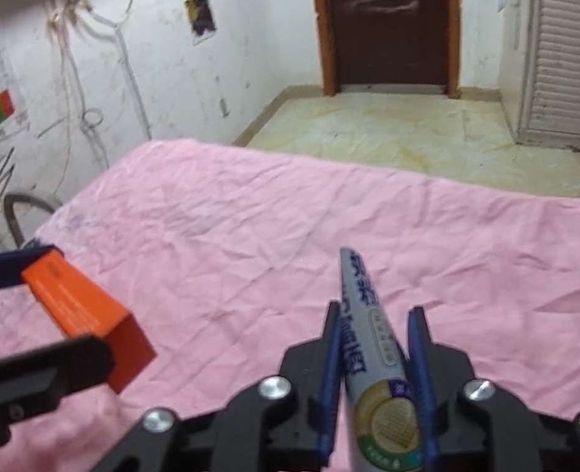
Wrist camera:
Query: What distance separates the flattened milk carton @ (387, 395) from the camera? Report lengths in cm. Roughly is fine. Use a full sentence.
Result: The distance between the lens and the flattened milk carton @ (387, 395) is 9 cm.
Query: How much more remote from the camera is point (325, 82) than point (416, 365)? Report lengths in cm. Roughly is fine. Use a full sentence.
Result: Compared with point (416, 365), point (325, 82) is farther from the lens by 232 cm.
Query: Let me know the depth of point (510, 341). Report lengths in cm. Roughly is fine. Use a full sentence.
Result: The estimated depth of point (510, 341) from the camera is 17 cm.
Query: Any idea how far the flattened milk carton @ (387, 395) is from point (187, 113)? Report lengths in cm. Roughly is fine. Use a full sentence.
Result: The segment joining the flattened milk carton @ (387, 395) and point (187, 113) has a length of 170 cm.
Query: How far back from the lens is point (187, 113)? Report lengths in cm. Roughly is fine. Use a full sentence.
Result: The depth of point (187, 113) is 160 cm.
Query: Looking at this photo, what's the depth of point (455, 102)? Report lengths in cm. Roughly is fine. Use a full sentence.
Result: Point (455, 102) is at a depth of 210 cm.
